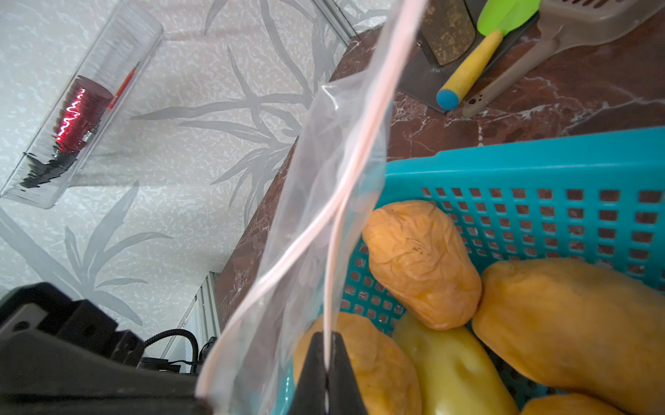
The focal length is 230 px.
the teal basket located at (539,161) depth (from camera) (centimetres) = 11
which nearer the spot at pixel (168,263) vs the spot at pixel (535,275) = spot at pixel (535,275)
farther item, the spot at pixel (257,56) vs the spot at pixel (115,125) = spot at pixel (257,56)
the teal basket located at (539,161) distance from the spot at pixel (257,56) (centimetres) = 62
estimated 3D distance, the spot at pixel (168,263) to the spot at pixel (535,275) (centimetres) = 72
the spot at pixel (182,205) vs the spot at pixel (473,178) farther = spot at pixel (182,205)
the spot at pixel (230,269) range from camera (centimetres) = 57
